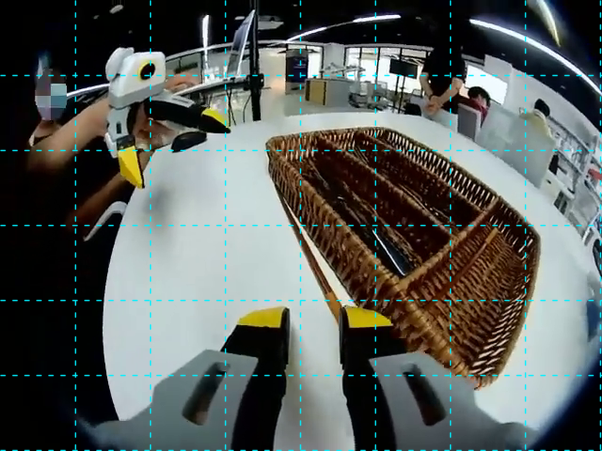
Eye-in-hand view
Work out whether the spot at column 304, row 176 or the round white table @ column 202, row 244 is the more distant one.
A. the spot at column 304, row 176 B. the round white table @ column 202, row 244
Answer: A. the spot at column 304, row 176
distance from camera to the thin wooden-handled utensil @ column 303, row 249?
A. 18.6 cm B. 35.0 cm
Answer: A. 18.6 cm
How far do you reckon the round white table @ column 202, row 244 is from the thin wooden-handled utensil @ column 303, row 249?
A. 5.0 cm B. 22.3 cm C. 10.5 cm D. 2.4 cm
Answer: C. 10.5 cm
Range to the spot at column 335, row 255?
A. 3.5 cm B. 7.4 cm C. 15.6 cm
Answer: C. 15.6 cm
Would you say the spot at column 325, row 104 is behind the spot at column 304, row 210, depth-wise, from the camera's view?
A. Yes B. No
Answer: A. Yes
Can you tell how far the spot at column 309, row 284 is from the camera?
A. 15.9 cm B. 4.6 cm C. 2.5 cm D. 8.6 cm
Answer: A. 15.9 cm
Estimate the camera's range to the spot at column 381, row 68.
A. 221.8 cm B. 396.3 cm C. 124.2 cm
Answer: B. 396.3 cm
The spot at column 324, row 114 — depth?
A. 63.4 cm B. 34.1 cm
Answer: A. 63.4 cm
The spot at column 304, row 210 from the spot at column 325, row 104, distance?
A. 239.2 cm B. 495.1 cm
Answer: B. 495.1 cm
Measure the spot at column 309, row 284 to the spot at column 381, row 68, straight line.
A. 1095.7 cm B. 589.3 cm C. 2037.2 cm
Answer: B. 589.3 cm
